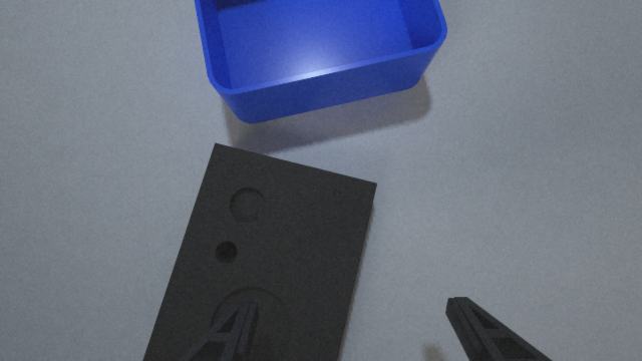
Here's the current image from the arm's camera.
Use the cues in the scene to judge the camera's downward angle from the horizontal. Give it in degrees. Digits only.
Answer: 80
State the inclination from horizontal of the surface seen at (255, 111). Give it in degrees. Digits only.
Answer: 90
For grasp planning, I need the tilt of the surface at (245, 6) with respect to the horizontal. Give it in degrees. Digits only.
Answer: 0
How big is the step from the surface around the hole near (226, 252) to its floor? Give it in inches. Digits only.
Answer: 0.6
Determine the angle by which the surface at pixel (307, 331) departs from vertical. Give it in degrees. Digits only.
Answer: 90
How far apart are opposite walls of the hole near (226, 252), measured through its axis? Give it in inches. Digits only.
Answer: 0.4
